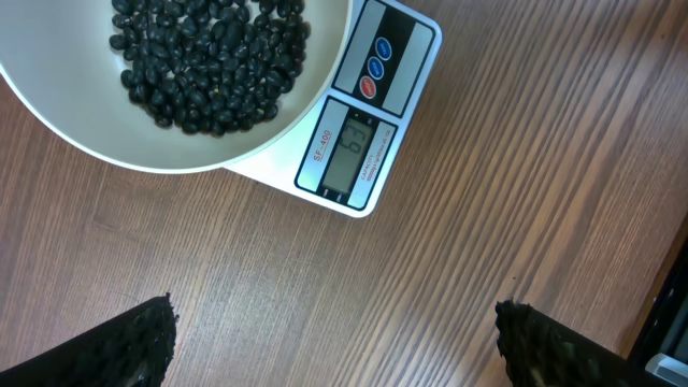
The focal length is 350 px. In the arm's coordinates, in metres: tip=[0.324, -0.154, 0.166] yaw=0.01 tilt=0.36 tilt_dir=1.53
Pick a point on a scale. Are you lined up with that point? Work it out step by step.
Scale: pixel (328, 162)
Going straight down, the gripper lands at: (339, 216)
Gap right in the image ≈ -0.009 m
Gap up in the image ≈ 0.042 m
Image right, in the arm's axes = (cos(yaw), sin(yaw)) = (cos(0.01), sin(0.01)) = (1.000, 0.010)
Image up, in the arm's axes = (-sin(yaw), cos(yaw)) = (-0.010, 1.000)
Move = gap right × image right + gap up × image up = -0.009 × (1.000, 0.010) + 0.042 × (-0.010, 1.000) = (-0.009, 0.042) m
Target = tip + move = (0.324, -0.154) + (-0.009, 0.042) = (0.315, -0.112) m
Distance to move = √((-0.009)² + 0.042²) = 0.043 m
Lined up (within 0.02 m)? 0.043 ≥ 0.02, so no
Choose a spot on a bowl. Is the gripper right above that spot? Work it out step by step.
Bowl: pixel (62, 66)
Going straight down, the gripper lands at: (339, 216)
Gap right in the image ≈ -0.148 m
Gap up in the image ≈ 0.092 m
Image right, in the arm's axes = (cos(yaw), sin(yaw)) = (cos(0.01), sin(0.01)) = (1.000, 0.010)
Image up, in the arm's axes = (-sin(yaw), cos(yaw)) = (-0.010, 1.000)
Move = gap right × image right + gap up × image up = -0.148 × (1.000, 0.010) + 0.092 × (-0.010, 1.000) = (-0.149, 0.091) m
Target = tip + move = (0.324, -0.154) + (-0.149, 0.091) = (0.175, -0.063) m
Distance to move = √((-0.149)² + 0.091²) = 0.175 m
Lined up (within 0.02 m)? 0.175 ≥ 0.02, so no
